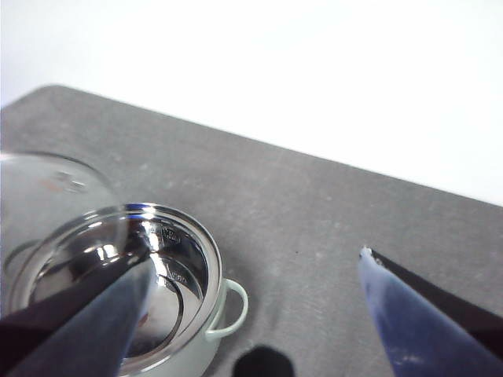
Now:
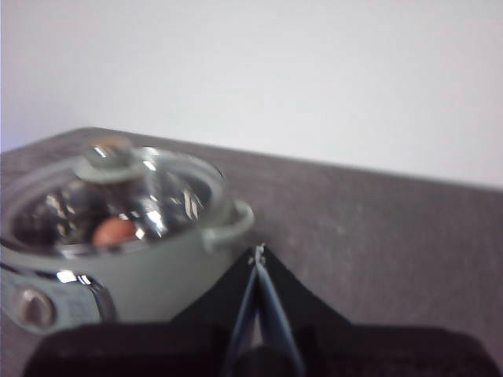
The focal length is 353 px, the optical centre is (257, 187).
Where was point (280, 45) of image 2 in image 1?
[270, 36]
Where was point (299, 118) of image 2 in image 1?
[285, 111]
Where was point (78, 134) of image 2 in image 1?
[43, 99]
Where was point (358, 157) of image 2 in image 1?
[340, 154]
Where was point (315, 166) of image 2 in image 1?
[297, 159]
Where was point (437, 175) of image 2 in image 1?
[410, 178]
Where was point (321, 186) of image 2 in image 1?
[302, 191]
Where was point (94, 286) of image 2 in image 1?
out of view
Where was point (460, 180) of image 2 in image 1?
[430, 185]
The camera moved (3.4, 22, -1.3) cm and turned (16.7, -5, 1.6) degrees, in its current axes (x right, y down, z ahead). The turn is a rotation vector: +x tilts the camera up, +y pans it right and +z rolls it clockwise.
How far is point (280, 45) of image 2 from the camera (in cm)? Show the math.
In image 1: (270, 36)
Lens distortion: small
Corrected for the turn = (270, 36) rotated by (-16.7, 5, -1.6) degrees = (297, 146)
Shift in y = 146 - 45 = 101 px
Pixels from centre = 146 - 187 = -41 px
Depth = (focal length * move down - pixels from centre * move ahead) / shift = (353 * 22 - (-41) * (-1.3)) / 101 = (7766 - 53.3) / 101 = 7712.7 / 101 = 76.4 cm
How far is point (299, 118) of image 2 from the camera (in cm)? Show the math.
In image 1: (285, 111)
Lens distortion: small
Corrected for the turn = (285, 111) rotated by (-16.7, 5, -1.6) degrees = (315, 214)
Shift in y = 214 - 118 = 96 px
Pixels from centre = 214 - 187 = 27 px
Depth = (focal length * move down - pixels from centre * move ahead) / shift = (353 * 22 - 27 * (-1.3)) / 96 = (7766 - (-35.1)) / 96 = 7801.1 / 96 = 81.3 cm
